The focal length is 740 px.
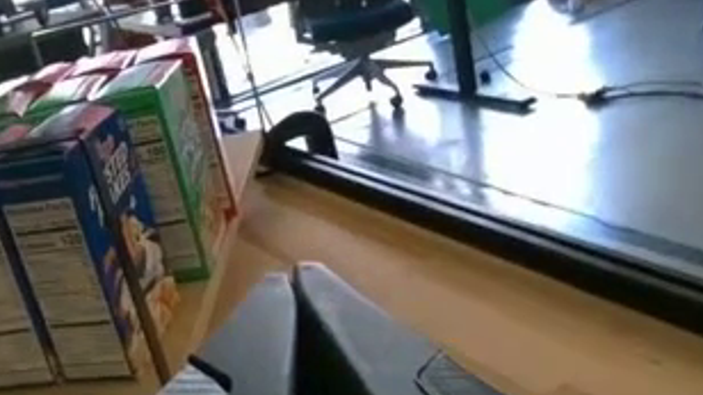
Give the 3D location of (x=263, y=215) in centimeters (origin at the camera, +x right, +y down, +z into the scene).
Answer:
(-7.7, 1.5, 63.1)

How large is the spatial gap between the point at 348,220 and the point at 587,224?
1.894m

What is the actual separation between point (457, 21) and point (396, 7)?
0.983 feet

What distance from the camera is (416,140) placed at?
327.9cm

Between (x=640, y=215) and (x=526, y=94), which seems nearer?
(x=640, y=215)

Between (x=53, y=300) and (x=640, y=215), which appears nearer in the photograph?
(x=53, y=300)

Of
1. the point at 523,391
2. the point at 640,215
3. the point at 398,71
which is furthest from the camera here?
the point at 398,71

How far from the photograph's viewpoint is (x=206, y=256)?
17.17 inches

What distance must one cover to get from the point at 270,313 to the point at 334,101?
3.949 metres

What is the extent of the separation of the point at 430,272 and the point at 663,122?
271.6 centimetres

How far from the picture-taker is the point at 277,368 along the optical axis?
72 mm

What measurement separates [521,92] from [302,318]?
3.546 m

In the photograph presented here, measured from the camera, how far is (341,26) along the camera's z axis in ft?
11.506

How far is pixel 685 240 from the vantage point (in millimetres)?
2190

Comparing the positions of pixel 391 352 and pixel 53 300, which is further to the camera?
pixel 53 300

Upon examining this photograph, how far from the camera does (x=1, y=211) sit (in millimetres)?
316

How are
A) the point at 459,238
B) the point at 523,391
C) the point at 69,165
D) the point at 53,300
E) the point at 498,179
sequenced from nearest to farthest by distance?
the point at 69,165, the point at 53,300, the point at 523,391, the point at 459,238, the point at 498,179

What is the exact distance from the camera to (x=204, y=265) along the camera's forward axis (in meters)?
0.436

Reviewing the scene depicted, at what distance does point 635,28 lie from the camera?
4.119 meters

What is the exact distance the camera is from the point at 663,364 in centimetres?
38.5

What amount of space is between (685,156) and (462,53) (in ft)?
4.075

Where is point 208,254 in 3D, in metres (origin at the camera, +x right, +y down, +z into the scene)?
(-0.087, 0.034, 0.441)

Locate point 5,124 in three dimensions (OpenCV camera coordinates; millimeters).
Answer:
(-184, -39, 370)
